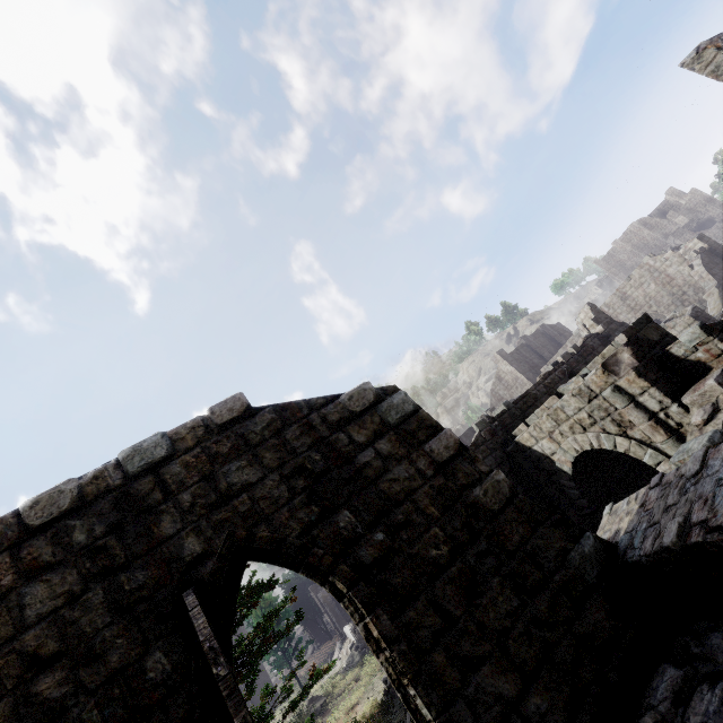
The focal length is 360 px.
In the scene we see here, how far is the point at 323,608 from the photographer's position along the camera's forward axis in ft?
109

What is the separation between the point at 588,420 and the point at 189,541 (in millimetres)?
9652

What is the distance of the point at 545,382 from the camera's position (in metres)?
14.9

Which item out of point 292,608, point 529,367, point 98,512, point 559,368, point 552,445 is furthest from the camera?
point 529,367

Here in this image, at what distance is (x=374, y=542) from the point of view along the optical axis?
4777 mm

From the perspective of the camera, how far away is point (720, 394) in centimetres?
696

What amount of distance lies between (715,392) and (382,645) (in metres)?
7.67

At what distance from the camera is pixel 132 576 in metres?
4.26

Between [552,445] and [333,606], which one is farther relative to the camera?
[333,606]

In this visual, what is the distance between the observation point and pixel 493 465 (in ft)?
40.2

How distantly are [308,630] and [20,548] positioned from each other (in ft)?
146

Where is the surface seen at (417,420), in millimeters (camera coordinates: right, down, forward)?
(912, 968, 5898)

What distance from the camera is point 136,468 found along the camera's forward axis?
492 centimetres

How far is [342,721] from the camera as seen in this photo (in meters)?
16.4

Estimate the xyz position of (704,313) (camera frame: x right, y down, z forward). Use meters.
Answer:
(18.32, -2.56, 19.31)

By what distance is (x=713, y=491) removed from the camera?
3.67m

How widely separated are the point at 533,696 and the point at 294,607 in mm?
40205

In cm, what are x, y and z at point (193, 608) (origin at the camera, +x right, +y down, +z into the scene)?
(-170, 250, 366)

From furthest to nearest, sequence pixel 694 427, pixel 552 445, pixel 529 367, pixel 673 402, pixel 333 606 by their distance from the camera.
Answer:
pixel 529 367 > pixel 333 606 > pixel 552 445 > pixel 673 402 > pixel 694 427

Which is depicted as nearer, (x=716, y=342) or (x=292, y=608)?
(x=716, y=342)

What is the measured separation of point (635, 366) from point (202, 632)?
30.8ft

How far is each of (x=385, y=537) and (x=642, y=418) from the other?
701 cm

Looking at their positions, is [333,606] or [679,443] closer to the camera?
[679,443]
